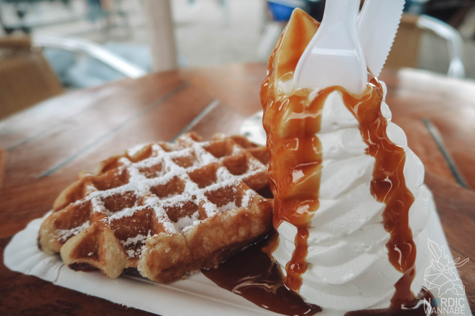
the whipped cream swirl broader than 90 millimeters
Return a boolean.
false

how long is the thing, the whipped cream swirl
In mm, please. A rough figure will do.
96

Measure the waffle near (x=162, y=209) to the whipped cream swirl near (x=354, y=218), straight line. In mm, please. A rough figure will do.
91

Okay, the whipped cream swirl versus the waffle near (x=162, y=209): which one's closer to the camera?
whipped cream swirl

